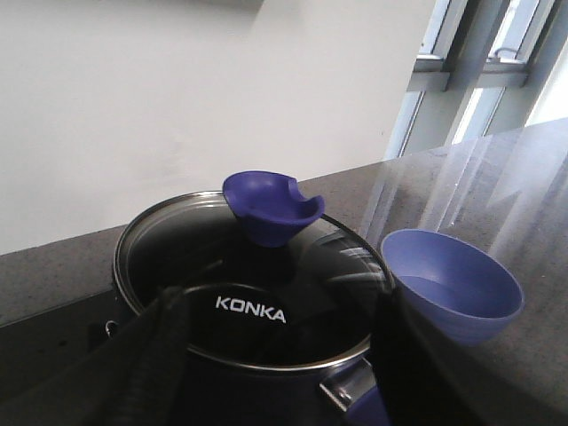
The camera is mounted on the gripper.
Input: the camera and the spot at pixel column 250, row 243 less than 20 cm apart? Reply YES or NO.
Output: NO
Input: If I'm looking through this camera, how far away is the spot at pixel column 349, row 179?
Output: Looks like 76.7 cm.
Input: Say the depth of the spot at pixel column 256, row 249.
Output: I'd estimate 25.9 cm.
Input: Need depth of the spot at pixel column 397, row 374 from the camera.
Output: Roughly 9.5 cm.
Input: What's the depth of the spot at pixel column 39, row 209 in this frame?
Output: About 44.4 cm from the camera.
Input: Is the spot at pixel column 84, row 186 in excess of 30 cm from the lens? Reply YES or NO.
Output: YES
